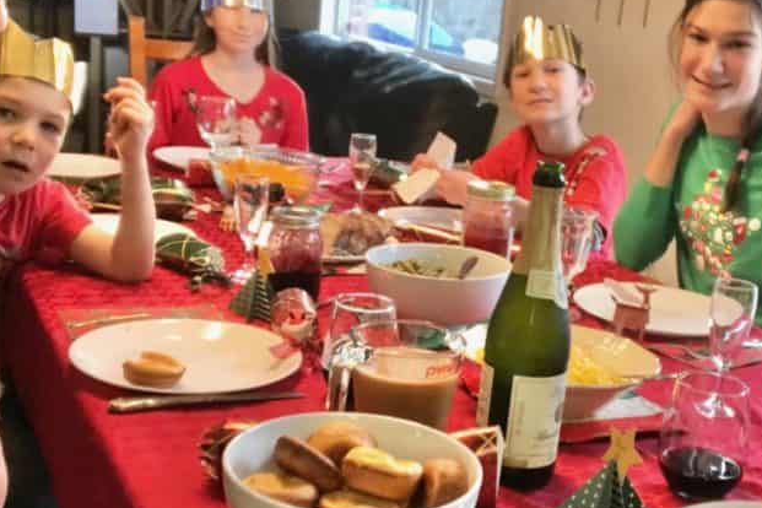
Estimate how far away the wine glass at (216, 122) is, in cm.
249.2
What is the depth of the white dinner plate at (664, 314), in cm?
175.8
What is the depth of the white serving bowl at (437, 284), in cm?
151.2
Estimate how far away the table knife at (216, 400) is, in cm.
121.5
